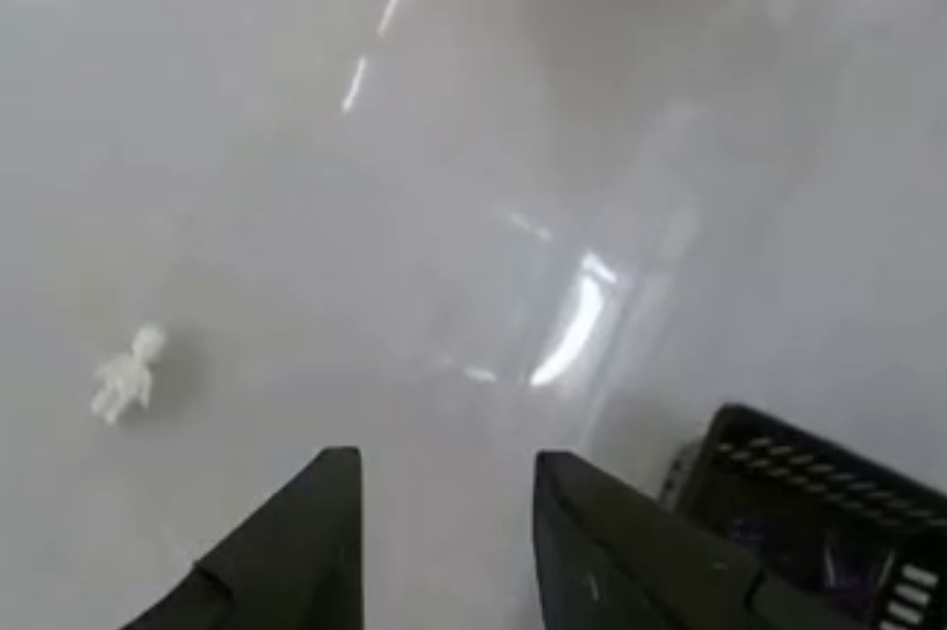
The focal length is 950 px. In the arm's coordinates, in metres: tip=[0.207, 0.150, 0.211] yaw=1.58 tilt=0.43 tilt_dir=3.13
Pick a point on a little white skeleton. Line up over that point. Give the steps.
Little white skeleton: at (120, 377)
Where the gripper would land: (396, 432)
Error right in the picture ≈ -0.093 m
Error up in the picture ≈ 0.019 m
Picture right, in the arm's axes = (cos(yaw), sin(yaw)) = (cos(1.58), sin(1.58)) = (-0.009, 1.000)
Picture up, in the arm's axes = (-sin(yaw), cos(yaw)) = (-1.000, -0.009)
Move = error right × picture right + error up × picture up = -0.093 × (-0.009, 1.000) + 0.019 × (-1.000, -0.009) = (-0.018, -0.093) m
New position = tip + move = (0.207, 0.150) + (-0.018, -0.093) = (0.189, 0.057) m
Distance to move = √((-0.018)² + (-0.093)²) = 0.095 m
Lined up before moving (within 0.02 m)? 0.095 ≥ 0.02, so no
